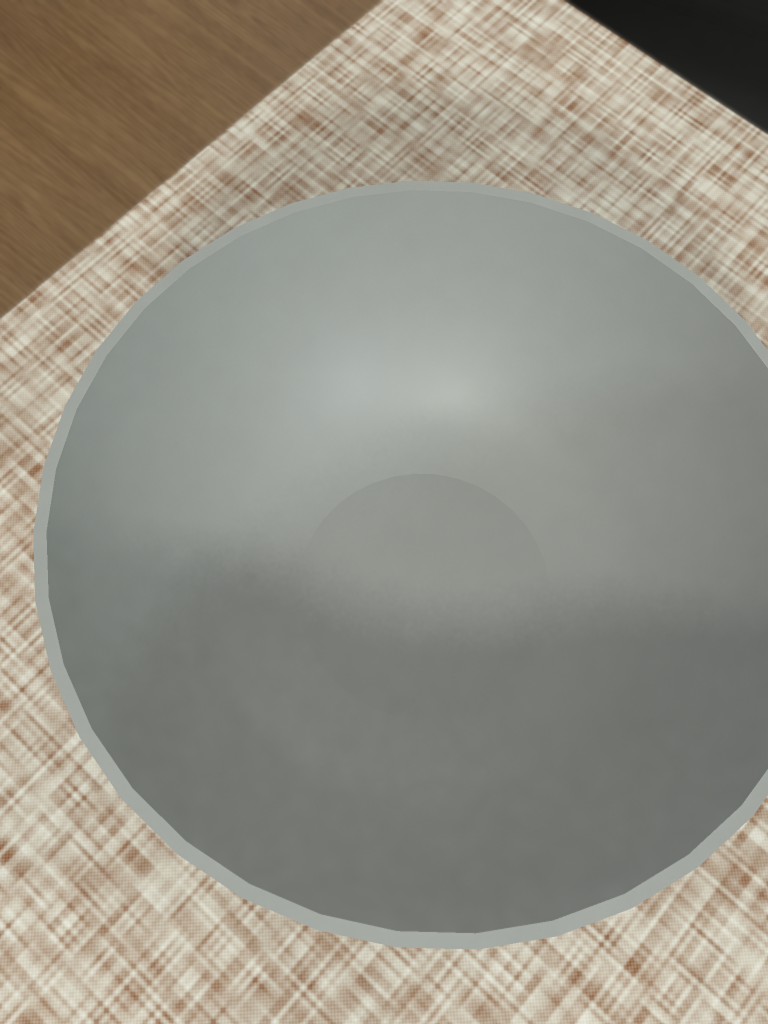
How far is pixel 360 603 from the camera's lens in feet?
0.952

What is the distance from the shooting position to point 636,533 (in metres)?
0.285

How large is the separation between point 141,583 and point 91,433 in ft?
0.139

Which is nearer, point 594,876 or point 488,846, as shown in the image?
point 594,876

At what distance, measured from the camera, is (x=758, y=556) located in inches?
9.88

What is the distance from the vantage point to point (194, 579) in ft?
0.904

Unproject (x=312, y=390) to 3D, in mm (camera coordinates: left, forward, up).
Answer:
(21, 295, 36)

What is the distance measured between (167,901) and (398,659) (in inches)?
3.56

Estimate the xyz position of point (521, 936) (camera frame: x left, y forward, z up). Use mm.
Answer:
(-27, 197, -85)

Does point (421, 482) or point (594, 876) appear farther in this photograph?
point (421, 482)

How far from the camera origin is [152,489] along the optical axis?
0.876ft

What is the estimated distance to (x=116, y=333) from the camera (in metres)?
0.242

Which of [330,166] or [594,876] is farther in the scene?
[330,166]

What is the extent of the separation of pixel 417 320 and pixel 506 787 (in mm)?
135

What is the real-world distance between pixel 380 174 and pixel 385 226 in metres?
0.091

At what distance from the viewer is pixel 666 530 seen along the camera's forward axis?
0.278 metres

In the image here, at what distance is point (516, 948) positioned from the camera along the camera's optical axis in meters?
0.262
